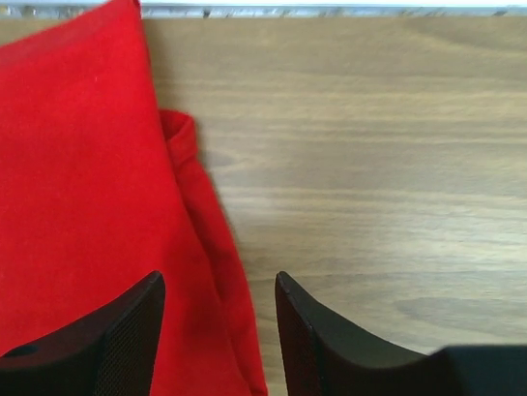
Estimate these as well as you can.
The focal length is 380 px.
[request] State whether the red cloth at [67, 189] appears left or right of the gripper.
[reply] left
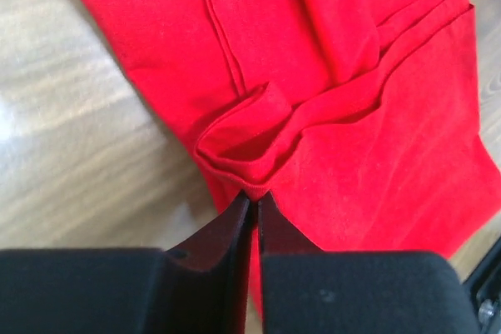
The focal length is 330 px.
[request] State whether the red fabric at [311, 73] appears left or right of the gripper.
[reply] right
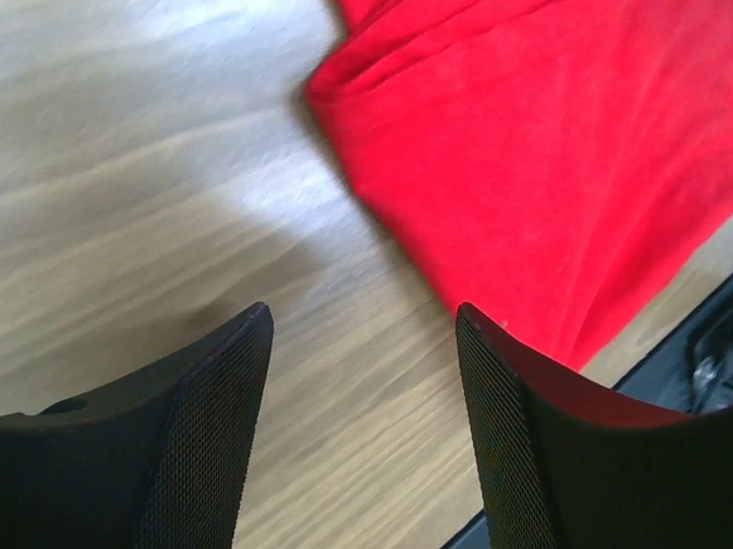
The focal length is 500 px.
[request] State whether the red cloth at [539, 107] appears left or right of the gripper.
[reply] right
